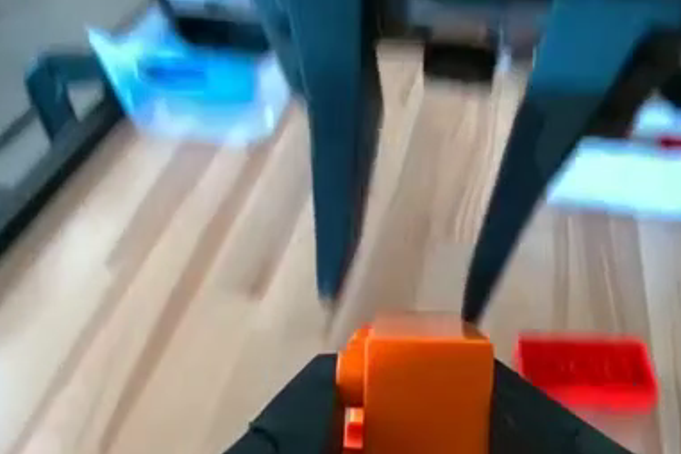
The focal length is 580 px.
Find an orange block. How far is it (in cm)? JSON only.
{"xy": [428, 374], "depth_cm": 8.5}
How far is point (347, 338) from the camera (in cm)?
33.0
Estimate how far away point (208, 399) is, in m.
0.306
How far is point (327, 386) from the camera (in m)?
0.089
